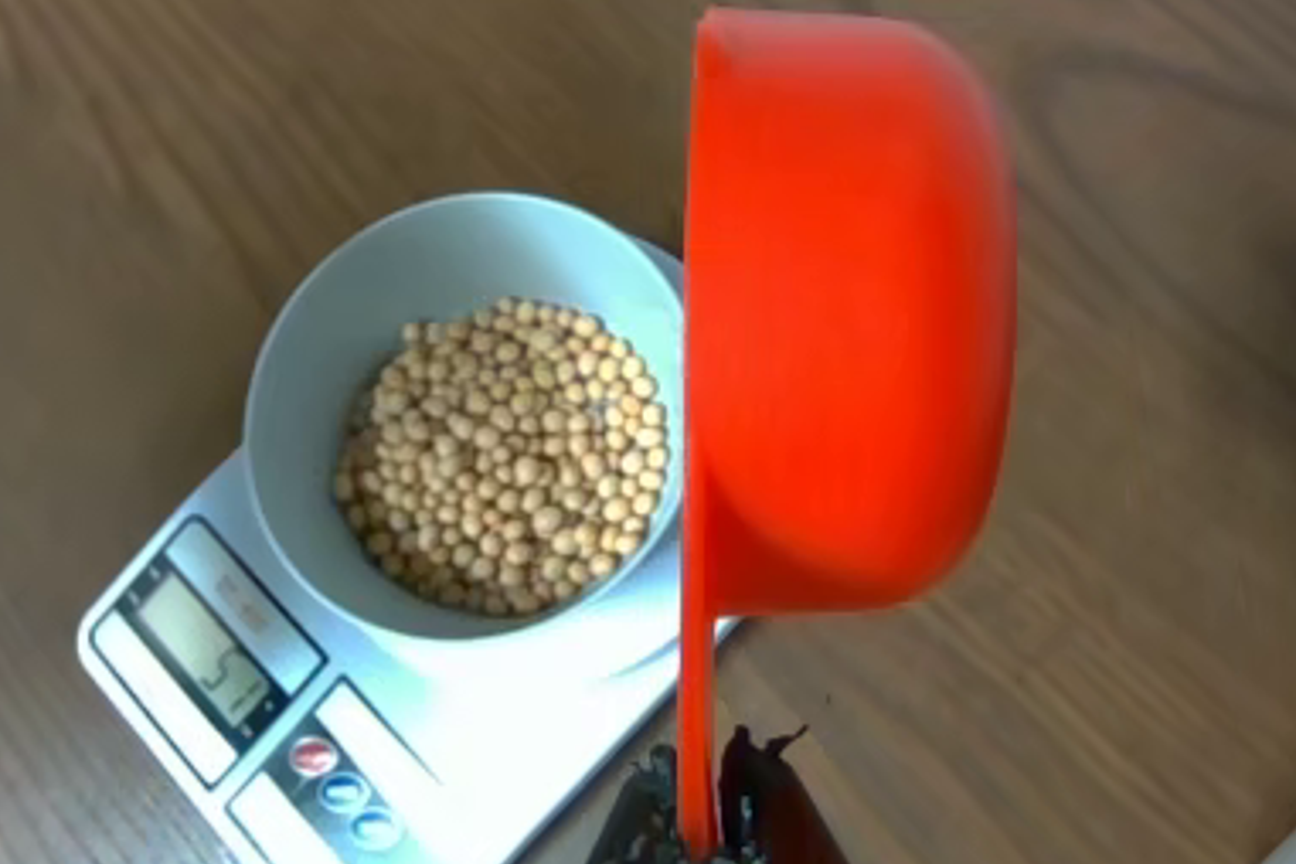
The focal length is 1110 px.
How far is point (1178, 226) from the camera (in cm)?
35.2
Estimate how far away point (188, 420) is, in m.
0.375
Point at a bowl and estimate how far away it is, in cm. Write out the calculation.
Location: (467, 250)
Edge pixels: (462, 195), (462, 661)
Span in the image = 661 - 195 = 466 px
Actual span ≈ 12.1 cm
Depth = focal length × actual span / span in the image = 1110 × 12.1 / 466 = 28.8 cm
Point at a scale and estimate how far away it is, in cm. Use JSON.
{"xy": [375, 777], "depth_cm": 32.2}
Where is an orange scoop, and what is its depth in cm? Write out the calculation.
Location: (852, 195)
Edge pixels: (689, 434), (1002, 439)
Span in the image = √((1002 - 689)² + (439 - 434)²) = 313 px
Actual span ≈ 2.9 cm
Depth = focal length × actual span / span in the image = 1110 × 2.9 / 313 = 10.3 cm
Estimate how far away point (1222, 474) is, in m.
0.332
